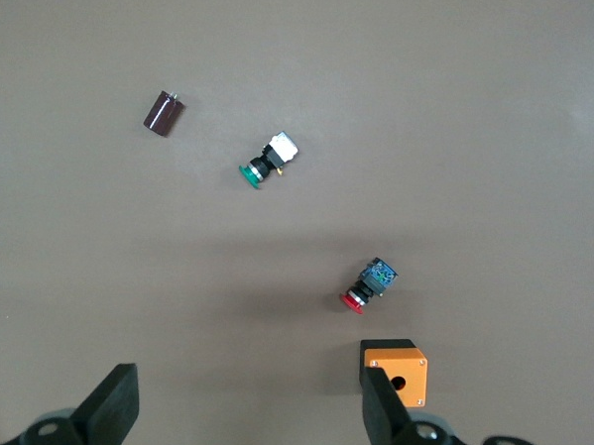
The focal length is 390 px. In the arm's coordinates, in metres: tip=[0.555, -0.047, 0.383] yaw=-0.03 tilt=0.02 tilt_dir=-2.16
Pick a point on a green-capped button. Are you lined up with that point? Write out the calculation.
Green-capped button: at (269, 162)
Going straight down, the gripper lands at: (271, 242)
Gap right in the picture: about -0.001 m
Gap up in the picture: about 0.110 m
Picture right, in the arm's axes = (cos(yaw), sin(yaw)) = (cos(-0.03), sin(-0.03)) = (1.000, -0.030)
Picture up, in the arm's axes = (-sin(yaw), cos(yaw)) = (0.030, 1.000)
Move = gap right * picture right + gap up * picture up = -0.001 * (1.000, -0.030) + 0.110 * (0.030, 1.000) = (0.002, 0.110) m
New position = tip + move = (0.555, -0.047) + (0.002, 0.110) = (0.557, 0.063) m
Length of the move = sqrt(0.002^2 + 0.110^2) = 0.110 m
Lined up (within 0.02 m)? 0.110 >= 0.02, so no
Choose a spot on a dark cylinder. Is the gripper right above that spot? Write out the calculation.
Dark cylinder: at (162, 112)
Going straight down, the gripper lands at: (271, 242)
Gap right in the picture: about -0.138 m
Gap up in the picture: about 0.175 m
Picture right, in the arm's axes = (cos(yaw), sin(yaw)) = (cos(-0.03), sin(-0.03)) = (1.000, -0.030)
Picture up, in the arm's axes = (-sin(yaw), cos(yaw)) = (0.030, 1.000)
Move = gap right * picture right + gap up * picture up = -0.138 * (1.000, -0.030) + 0.175 * (0.030, 1.000) = (-0.133, 0.179) m
New position = tip + move = (0.555, -0.047) + (-0.133, 0.179) = (0.422, 0.132) m
Length of the move = sqrt((-0.133)^2 + 0.179^2) = 0.223 m
Lined up (within 0.02 m)? 0.223 >= 0.02, so no
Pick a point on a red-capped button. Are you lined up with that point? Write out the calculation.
Red-capped button: at (369, 285)
Going straight down, the gripper lands at: (271, 242)
Gap right in the picture: about 0.134 m
Gap up in the picture: about -0.059 m
Picture right, in the arm's axes = (cos(yaw), sin(yaw)) = (cos(-0.03), sin(-0.03)) = (1.000, -0.030)
Picture up, in the arm's axes = (-sin(yaw), cos(yaw)) = (0.030, 1.000)
Move = gap right * picture right + gap up * picture up = 0.134 * (1.000, -0.030) + (-0.059) * (0.030, 1.000) = (0.132, -0.063) m
New position = tip + move = (0.555, -0.047) + (0.132, -0.063) = (0.687, -0.110) m
Length of the move = sqrt(0.132^2 + (-0.063)^2) = 0.146 m
Lined up (within 0.02 m)? 0.146 >= 0.02, so no
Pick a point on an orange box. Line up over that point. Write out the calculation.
Orange box: at (396, 371)
Going straight down, the gripper lands at: (271, 242)
Gap right in the picture: about 0.165 m
Gap up in the picture: about -0.168 m
Picture right, in the arm's axes = (cos(yaw), sin(yaw)) = (cos(-0.03), sin(-0.03)) = (1.000, -0.030)
Picture up, in the arm's axes = (-sin(yaw), cos(yaw)) = (0.030, 1.000)
Move = gap right * picture right + gap up * picture up = 0.165 * (1.000, -0.030) + (-0.168) * (0.030, 1.000) = (0.160, -0.173) m
New position = tip + move = (0.555, -0.047) + (0.160, -0.173) = (0.715, -0.220) m
Length of the move = sqrt(0.160^2 + (-0.173)^2) = 0.236 m
Lined up already (within 0.02 m)? 0.236 >= 0.02, so no
